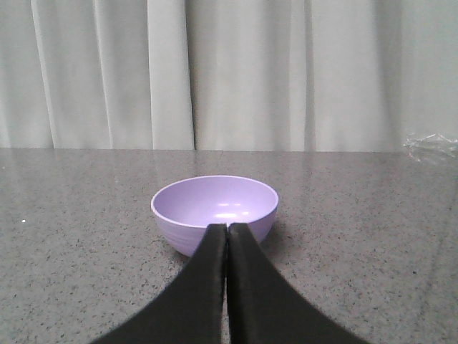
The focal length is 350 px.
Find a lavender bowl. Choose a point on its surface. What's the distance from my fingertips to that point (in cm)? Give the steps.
Where the fingertips would meet: pixel (227, 249), depth ≈ 12.0 cm
Lavender bowl: pixel (191, 203), depth ≈ 41.8 cm
Forward = object depth - fingertip depth = 41.8 - 12.0 = 29.8 cm
Right of the fingertips ≈ -4.3 cm
Down from the fingertips ≈ 2.1 cm
Distance = sqrt(forward^2 + right^2 + down^2) = sqrt(29.8^2 + (-4.3)^2 + 2.1^2) = 30.2 cm
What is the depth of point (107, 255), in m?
0.38
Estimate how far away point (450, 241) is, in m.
0.39
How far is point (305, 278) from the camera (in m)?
0.33
